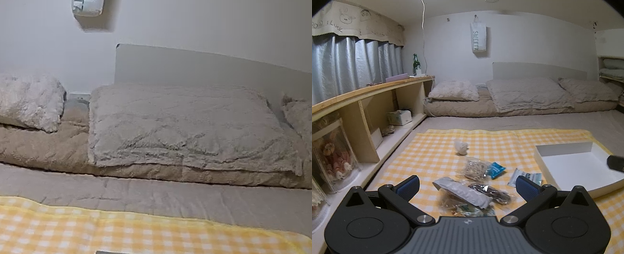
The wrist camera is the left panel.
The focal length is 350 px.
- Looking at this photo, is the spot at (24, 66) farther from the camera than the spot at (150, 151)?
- Yep.
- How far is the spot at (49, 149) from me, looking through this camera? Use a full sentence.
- The camera is separated from the spot at (49, 149) by 1.05 m.
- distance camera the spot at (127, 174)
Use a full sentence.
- From the viewpoint of this photo, the spot at (127, 174) is 1.06 m away.
